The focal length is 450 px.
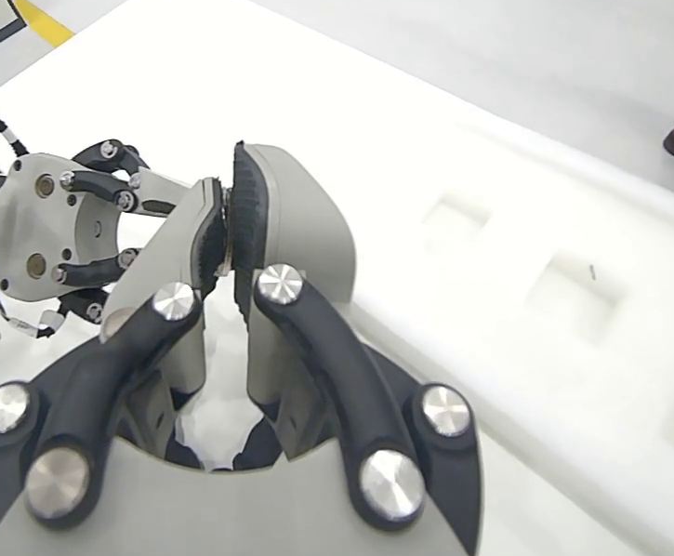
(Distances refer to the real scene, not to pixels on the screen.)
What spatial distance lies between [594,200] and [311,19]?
56.38 inches

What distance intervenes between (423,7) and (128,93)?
1.344 meters

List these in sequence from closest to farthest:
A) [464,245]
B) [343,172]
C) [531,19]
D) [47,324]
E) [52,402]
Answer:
[52,402] < [47,324] < [464,245] < [343,172] < [531,19]

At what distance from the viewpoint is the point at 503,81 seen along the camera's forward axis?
130.5 cm

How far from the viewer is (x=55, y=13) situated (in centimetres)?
160.6

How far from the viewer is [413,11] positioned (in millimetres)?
1465

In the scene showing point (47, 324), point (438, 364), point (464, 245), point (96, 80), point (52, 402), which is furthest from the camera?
point (96, 80)

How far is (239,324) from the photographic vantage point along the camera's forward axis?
36.2cm

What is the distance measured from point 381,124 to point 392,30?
1.205 meters

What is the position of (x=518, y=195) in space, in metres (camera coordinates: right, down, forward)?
(0.136, -0.061, 0.364)

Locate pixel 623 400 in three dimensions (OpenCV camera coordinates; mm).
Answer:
(165, 71, 308)

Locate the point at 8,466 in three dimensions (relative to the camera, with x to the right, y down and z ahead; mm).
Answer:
(-49, 29, 63)

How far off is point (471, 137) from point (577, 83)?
1.155 m

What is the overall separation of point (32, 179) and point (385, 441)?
0.206 meters

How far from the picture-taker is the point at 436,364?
0.315 metres

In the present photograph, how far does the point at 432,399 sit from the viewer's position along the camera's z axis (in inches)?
3.25

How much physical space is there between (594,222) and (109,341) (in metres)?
0.358

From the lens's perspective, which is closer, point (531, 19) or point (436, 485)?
point (436, 485)

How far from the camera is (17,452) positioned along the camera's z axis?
64 mm

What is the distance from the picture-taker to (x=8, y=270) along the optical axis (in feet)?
0.628

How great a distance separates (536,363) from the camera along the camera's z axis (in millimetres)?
317

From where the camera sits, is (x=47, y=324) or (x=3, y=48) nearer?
(x=47, y=324)
